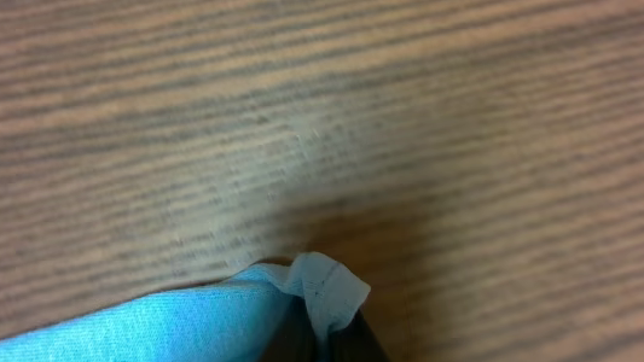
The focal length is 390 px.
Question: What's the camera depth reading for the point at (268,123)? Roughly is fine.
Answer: 4in.

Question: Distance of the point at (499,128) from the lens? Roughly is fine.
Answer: 4in.

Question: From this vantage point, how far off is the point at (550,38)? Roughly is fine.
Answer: 4in.

